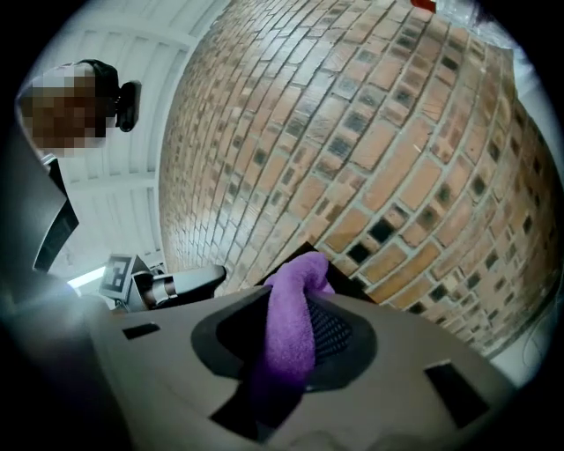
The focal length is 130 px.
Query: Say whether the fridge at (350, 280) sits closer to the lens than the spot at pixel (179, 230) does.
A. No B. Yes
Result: B
